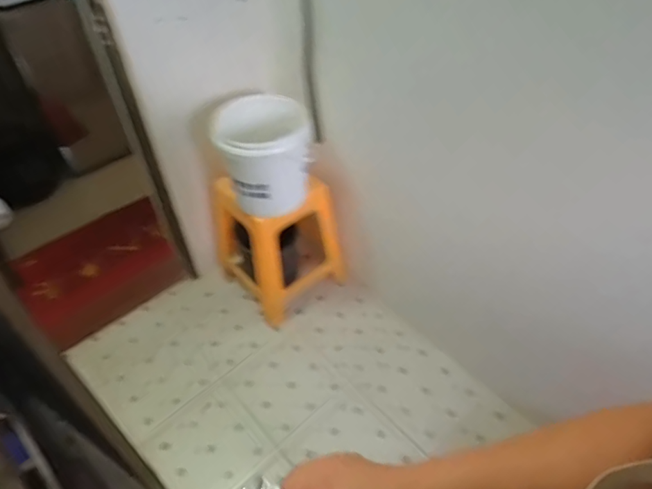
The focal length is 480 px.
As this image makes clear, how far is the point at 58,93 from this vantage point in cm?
203.1

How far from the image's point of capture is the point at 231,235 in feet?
5.192

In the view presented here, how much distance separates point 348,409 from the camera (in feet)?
4.461

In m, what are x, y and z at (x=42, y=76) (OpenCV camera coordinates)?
(-1.156, -0.686, 1.942)

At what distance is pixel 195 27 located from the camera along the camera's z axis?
49.61 inches

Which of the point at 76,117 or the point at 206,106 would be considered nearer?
the point at 206,106

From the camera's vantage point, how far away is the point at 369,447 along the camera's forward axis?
131.1 centimetres

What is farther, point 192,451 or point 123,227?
point 123,227

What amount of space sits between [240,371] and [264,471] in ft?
1.005

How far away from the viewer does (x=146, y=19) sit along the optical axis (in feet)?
4.026

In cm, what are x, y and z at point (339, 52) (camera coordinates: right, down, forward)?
(3.2, -45.0, 111.7)

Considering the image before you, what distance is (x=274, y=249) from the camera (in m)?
1.427

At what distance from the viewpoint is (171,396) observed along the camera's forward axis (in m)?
1.415

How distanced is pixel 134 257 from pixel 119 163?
2.033ft

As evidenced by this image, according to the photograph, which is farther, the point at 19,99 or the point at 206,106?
the point at 19,99

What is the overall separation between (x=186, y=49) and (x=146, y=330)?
888 mm

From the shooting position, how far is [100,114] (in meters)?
2.155

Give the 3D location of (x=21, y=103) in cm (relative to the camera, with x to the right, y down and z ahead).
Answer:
(-132.7, -61.4, 207.8)

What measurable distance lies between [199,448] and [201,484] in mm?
96

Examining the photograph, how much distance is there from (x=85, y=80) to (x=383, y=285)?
5.137 ft

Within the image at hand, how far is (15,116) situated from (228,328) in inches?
56.71

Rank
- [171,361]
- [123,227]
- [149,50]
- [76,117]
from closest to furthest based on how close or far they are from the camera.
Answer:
[149,50] → [171,361] → [123,227] → [76,117]

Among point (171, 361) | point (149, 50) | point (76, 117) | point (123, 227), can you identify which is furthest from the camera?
point (76, 117)
